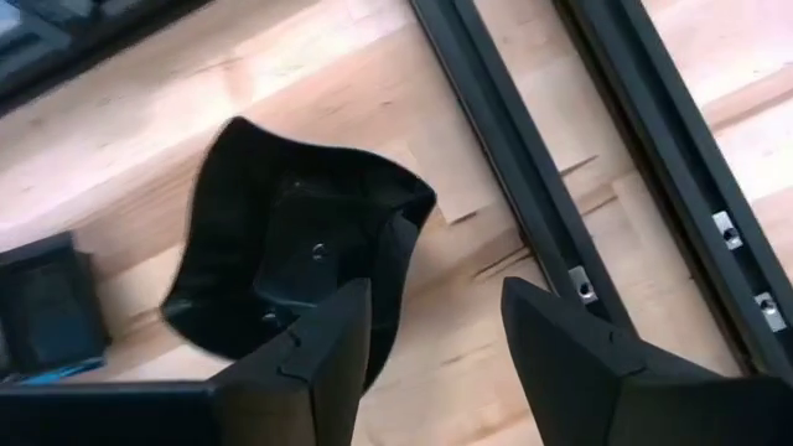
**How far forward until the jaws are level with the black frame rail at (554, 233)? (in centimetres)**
5.6 cm.

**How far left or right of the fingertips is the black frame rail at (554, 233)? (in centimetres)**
Right 5.0 cm.

